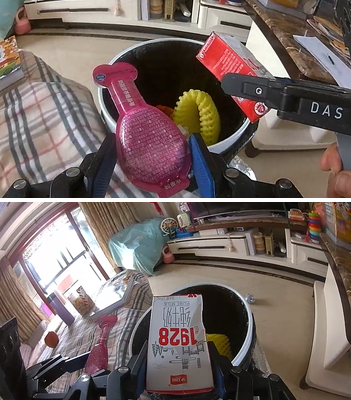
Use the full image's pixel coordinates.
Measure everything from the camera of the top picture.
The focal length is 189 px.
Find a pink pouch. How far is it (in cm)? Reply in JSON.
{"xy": [152, 148], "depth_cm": 10.6}
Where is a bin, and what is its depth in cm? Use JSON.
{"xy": [228, 145], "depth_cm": 18.0}
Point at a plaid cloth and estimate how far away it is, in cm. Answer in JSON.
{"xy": [9, 148], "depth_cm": 17.0}
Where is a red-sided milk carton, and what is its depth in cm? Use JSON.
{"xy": [231, 68], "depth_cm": 15.2}
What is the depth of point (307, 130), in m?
0.61
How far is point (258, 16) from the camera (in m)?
0.67
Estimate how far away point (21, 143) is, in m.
0.18
